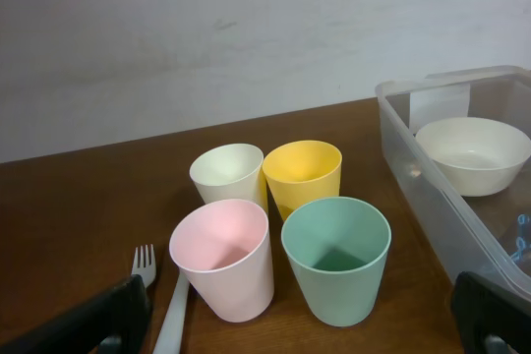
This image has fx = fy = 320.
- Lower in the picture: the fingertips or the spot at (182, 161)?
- the fingertips
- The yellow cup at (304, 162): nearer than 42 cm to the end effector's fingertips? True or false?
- true
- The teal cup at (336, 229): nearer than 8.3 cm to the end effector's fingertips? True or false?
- false
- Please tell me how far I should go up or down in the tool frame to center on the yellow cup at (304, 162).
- down: 6.5 cm
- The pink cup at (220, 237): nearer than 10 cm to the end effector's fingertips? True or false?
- false
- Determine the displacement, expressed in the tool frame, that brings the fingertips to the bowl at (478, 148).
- right: 21.7 cm / down: 6.9 cm / forward: 30.1 cm
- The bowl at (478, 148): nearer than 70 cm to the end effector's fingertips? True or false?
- true
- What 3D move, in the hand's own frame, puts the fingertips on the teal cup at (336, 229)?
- right: 2.8 cm / down: 8.5 cm / forward: 15.2 cm
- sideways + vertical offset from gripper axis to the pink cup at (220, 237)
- left: 7.3 cm / down: 10.0 cm
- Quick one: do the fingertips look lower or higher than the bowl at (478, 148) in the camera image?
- lower
